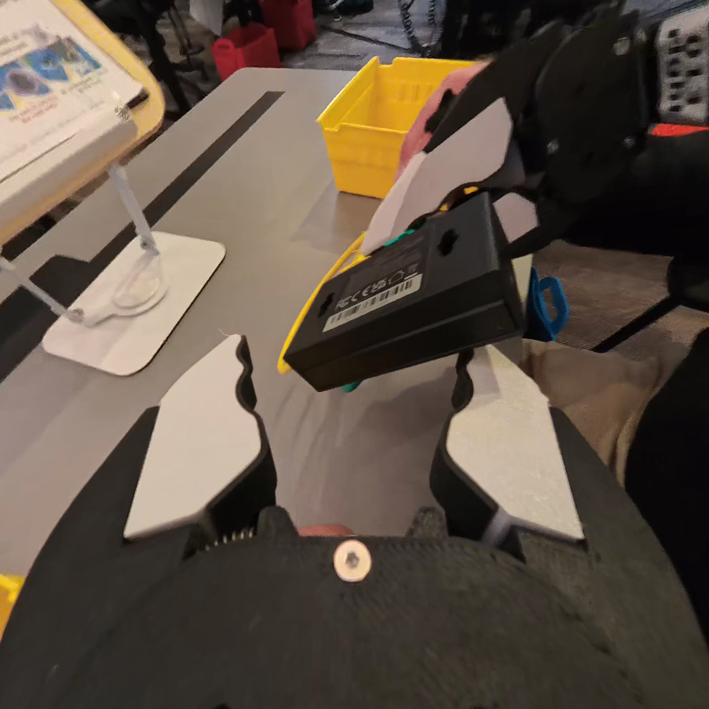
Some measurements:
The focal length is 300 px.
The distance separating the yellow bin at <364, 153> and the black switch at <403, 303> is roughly 41.4 cm.
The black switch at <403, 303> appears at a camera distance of 9.0 cm.
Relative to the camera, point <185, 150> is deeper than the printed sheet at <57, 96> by 32.5 cm.
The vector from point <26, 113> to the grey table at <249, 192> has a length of 28.3 cm.
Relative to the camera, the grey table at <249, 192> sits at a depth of 51.2 cm.
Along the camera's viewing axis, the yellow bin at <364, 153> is 41.1 cm out.
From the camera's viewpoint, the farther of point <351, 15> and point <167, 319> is point <351, 15>.
